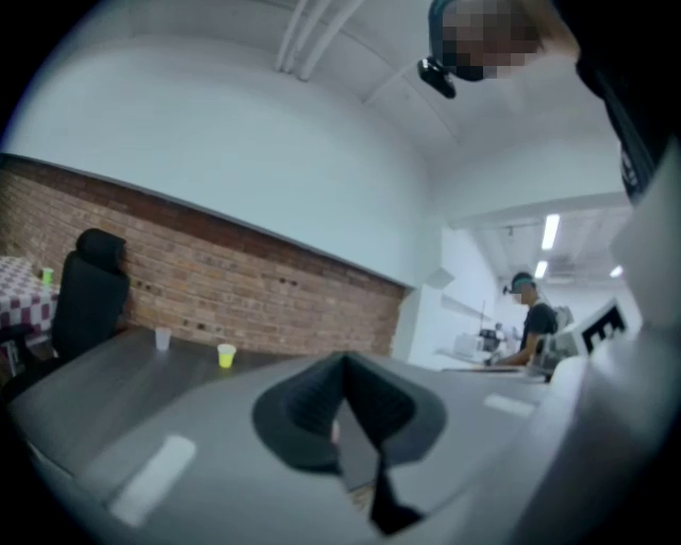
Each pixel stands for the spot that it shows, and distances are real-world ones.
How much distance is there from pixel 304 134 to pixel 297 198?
1.573ft

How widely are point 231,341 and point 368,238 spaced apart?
3.366 feet

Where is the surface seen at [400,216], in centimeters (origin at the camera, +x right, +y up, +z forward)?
(50.0, 47.5, 127.0)

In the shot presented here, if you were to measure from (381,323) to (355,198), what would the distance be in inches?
39.09

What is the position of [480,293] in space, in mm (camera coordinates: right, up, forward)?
(2803, -410, 2638)

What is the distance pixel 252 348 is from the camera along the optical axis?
2.535 ft

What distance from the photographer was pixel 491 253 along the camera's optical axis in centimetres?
329.0

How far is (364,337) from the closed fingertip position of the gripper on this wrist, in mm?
1186

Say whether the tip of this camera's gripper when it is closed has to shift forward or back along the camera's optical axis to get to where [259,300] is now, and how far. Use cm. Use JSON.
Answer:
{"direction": "forward", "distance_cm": 70.1}

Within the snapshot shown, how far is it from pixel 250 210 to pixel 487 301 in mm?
4760

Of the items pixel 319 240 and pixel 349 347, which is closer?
pixel 319 240

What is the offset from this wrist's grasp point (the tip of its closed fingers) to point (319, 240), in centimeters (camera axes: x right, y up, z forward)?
(-12.6, 23.5, 76.2)

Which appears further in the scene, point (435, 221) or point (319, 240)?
point (435, 221)

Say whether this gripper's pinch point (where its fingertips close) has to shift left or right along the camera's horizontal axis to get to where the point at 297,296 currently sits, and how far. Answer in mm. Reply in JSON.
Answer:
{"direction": "left", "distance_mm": 267}

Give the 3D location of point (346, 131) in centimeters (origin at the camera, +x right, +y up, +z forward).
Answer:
(3.9, 109.0, 100.3)

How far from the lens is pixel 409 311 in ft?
4.475

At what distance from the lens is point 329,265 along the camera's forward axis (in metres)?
1.047

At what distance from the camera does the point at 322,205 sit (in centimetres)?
88.9

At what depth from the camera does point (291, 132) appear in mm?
776

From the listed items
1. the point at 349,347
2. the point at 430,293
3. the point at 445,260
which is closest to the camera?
the point at 349,347

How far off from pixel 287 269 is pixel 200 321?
547mm

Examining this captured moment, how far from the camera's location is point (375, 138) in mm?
1170

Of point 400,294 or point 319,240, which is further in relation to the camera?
point 400,294

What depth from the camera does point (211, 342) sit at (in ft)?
2.165

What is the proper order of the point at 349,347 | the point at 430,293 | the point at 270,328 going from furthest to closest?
the point at 430,293
the point at 349,347
the point at 270,328

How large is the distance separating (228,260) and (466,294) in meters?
2.910

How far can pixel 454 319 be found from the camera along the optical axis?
2.133 meters
